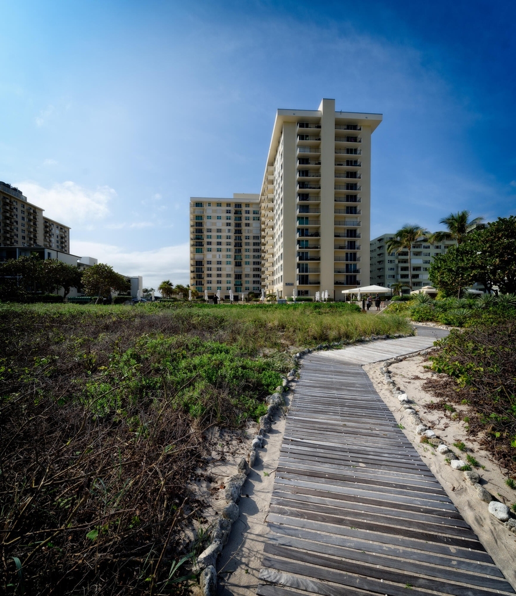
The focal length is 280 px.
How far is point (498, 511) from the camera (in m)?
2.79
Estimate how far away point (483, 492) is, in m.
2.99
